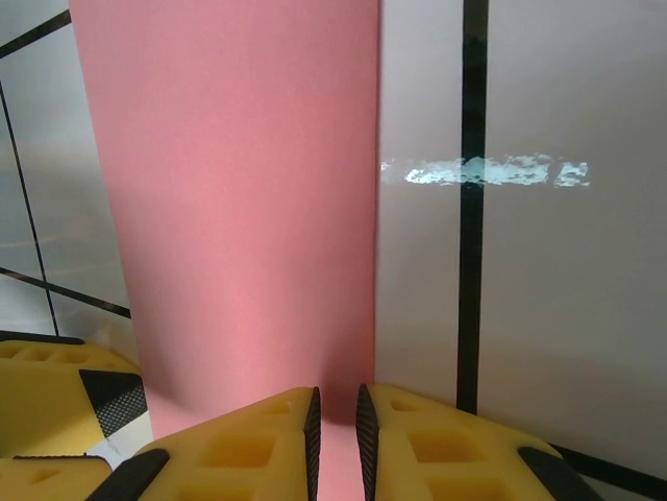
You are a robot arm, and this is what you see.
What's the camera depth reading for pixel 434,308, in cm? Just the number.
7.9
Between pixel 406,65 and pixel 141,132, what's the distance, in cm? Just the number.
8.5
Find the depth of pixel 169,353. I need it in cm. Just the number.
14.0
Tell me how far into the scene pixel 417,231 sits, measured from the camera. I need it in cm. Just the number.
7.7
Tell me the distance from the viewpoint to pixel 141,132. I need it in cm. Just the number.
12.1
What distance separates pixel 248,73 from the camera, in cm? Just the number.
9.2
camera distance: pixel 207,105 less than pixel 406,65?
No
